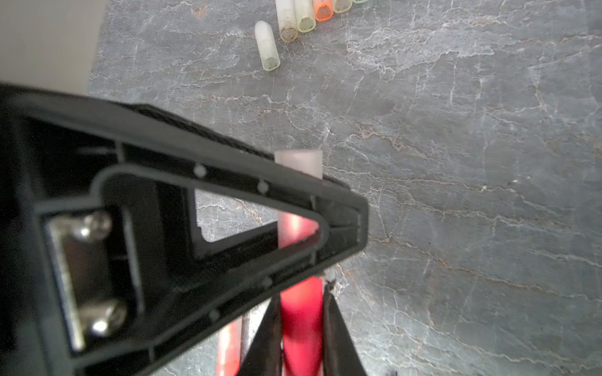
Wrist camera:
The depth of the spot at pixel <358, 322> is 0.149 m.
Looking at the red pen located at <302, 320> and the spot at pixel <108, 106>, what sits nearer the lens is the spot at pixel <108, 106>.
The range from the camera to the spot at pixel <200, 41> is 0.226 m.
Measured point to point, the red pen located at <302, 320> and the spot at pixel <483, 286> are 0.116 m apart.
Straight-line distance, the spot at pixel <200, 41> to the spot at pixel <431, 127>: 0.226 m.
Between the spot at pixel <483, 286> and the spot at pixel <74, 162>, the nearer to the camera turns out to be the spot at pixel <74, 162>.
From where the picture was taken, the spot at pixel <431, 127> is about 0.150 m away.
